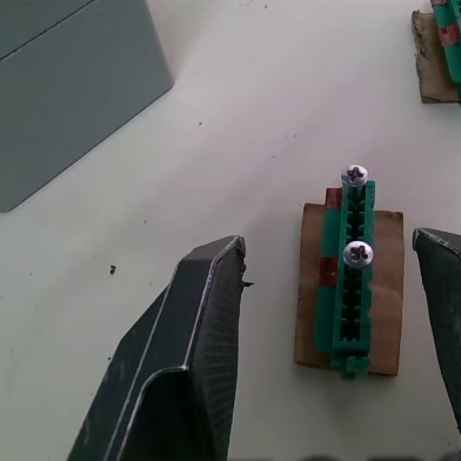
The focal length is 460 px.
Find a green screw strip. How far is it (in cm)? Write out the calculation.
Location: (349, 264)
Endpoints: (341, 375), (347, 186)
Span in pixels = sqrt((347 - 341)^2 + (375 - 186)^2) = 189 px
Physical span ≈ 4.4 cm
Depth = focal length * physical span / span in pixels = 460 * 4.4 / 189 = 10.7 cm
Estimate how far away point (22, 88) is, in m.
0.11
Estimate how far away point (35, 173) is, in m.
0.13
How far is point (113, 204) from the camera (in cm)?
13.4
